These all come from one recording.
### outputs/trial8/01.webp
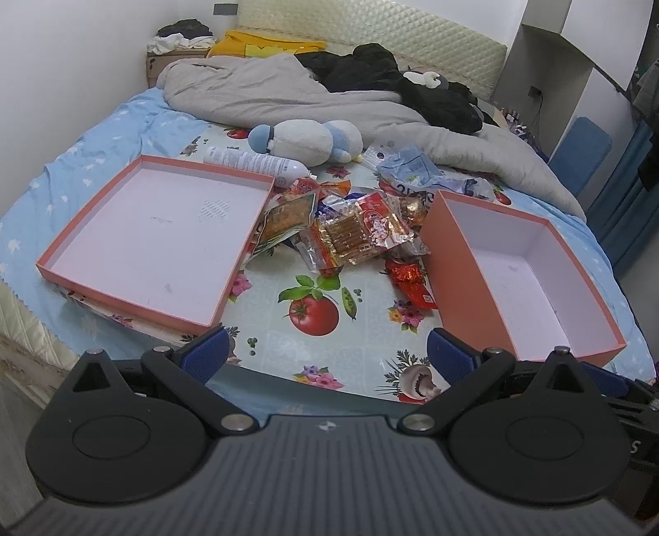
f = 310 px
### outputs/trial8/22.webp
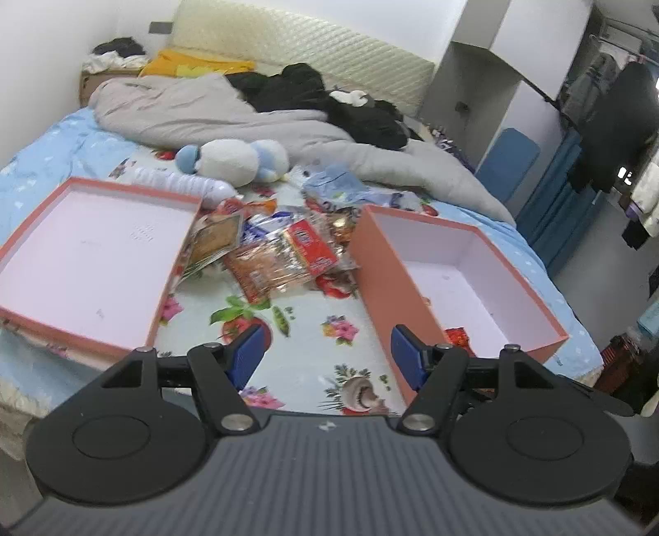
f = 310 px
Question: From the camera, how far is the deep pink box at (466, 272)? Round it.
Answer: Approximately 67 cm.

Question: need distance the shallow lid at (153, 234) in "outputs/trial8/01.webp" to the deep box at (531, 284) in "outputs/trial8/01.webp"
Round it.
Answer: roughly 73 cm

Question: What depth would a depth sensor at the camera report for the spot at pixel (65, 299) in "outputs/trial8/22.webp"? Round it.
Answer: Roughly 30 cm from the viewpoint.

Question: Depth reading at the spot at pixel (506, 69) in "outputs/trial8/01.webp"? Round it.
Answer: 158 cm or so.

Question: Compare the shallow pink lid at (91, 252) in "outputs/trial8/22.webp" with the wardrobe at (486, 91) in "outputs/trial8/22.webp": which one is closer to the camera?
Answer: The shallow pink lid, by the look of it.

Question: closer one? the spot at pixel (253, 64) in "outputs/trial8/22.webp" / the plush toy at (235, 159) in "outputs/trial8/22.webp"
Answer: The plush toy at (235, 159) in "outputs/trial8/22.webp" is nearer the lens.

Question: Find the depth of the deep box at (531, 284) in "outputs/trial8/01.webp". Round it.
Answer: I'd say 55 cm.

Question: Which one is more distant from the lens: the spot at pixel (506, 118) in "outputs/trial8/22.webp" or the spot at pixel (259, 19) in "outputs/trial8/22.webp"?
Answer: The spot at pixel (506, 118) in "outputs/trial8/22.webp".

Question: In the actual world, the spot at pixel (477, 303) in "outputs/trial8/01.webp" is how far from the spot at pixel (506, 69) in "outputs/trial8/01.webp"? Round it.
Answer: Roughly 213 cm in a straight line.

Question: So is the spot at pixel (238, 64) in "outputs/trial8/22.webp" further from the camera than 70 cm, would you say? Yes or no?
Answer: yes

